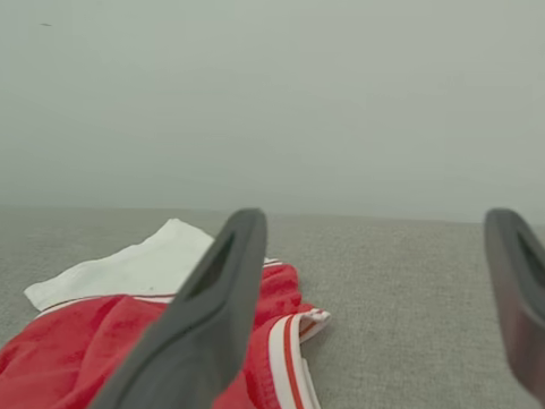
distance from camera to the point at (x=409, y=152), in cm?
63.2 cm
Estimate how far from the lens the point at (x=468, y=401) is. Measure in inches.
10.9 in
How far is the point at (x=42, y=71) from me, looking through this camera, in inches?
29.4 in
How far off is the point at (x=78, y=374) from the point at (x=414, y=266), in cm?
22.8 cm
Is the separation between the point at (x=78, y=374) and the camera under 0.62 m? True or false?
true
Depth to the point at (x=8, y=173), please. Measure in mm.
834 mm
